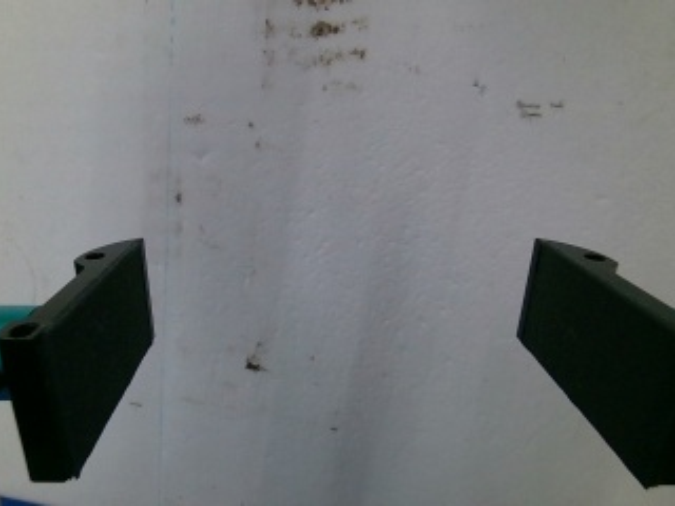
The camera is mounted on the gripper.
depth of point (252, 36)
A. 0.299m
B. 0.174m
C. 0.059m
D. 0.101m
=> B.
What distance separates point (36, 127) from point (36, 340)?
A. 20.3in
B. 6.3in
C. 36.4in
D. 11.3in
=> B.
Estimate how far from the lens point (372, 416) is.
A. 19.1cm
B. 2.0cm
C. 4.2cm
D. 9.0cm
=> A.
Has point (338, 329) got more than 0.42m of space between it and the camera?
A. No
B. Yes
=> A.
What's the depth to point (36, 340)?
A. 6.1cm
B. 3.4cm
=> A.
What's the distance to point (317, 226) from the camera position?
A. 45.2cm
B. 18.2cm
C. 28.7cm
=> B.
